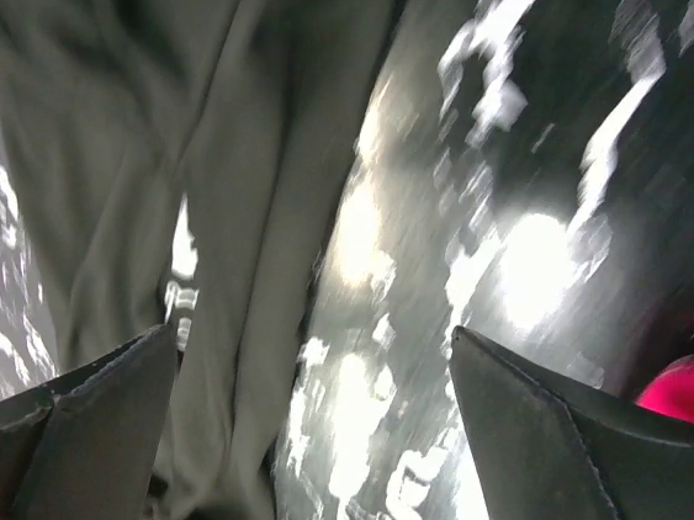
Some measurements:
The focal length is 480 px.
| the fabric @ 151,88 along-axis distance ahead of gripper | 10.8 cm |
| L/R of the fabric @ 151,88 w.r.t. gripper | left |
